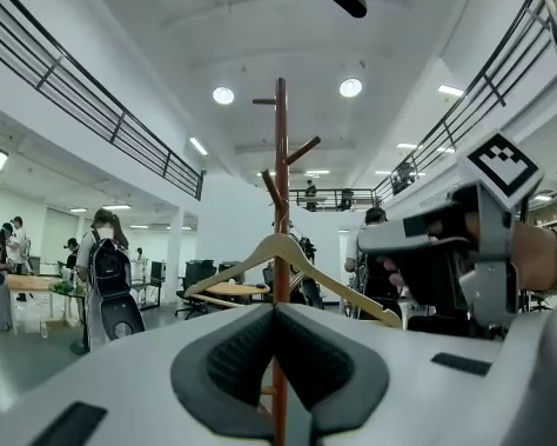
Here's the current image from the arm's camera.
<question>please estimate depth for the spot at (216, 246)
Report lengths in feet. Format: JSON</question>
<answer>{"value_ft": 15.9}</answer>
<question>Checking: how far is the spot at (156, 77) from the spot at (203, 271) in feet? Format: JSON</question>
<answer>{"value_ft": 16.0}</answer>
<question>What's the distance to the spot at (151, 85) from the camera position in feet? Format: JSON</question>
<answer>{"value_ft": 9.8}</answer>
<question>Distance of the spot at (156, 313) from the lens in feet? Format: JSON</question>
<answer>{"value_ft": 10.4}</answer>
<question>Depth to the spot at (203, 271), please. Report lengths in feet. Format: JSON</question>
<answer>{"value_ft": 12.9}</answer>
